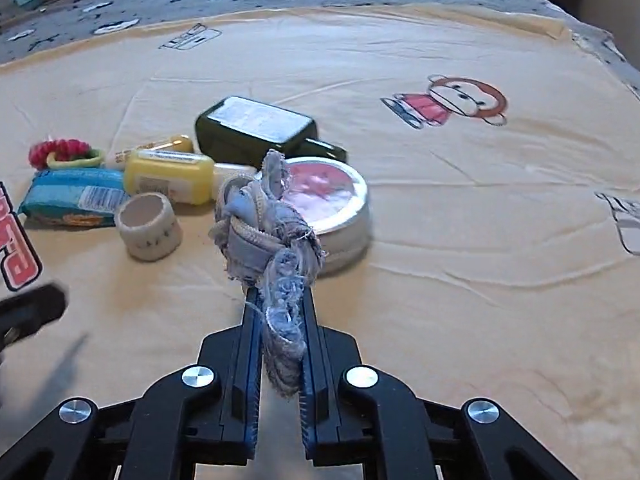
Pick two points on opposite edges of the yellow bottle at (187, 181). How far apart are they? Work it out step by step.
Real size ≈ 3.0 cm
Endpoints: (185, 202), (192, 153)
Size in pixels = √((192 - 185)² + (202 - 153)²) = 49 px
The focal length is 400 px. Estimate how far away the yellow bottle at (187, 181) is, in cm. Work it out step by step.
Depth = focal length × real size / size in pixels = 400 × 3.0 / 49 = 24.5 cm
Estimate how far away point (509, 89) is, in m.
0.330
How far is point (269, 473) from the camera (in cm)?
12.8
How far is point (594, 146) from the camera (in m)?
0.255
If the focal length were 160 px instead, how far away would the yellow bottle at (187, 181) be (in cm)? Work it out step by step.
Depth = focal length × real size / size in pixels = 160 × 3.0 / 49 = 9.8 cm
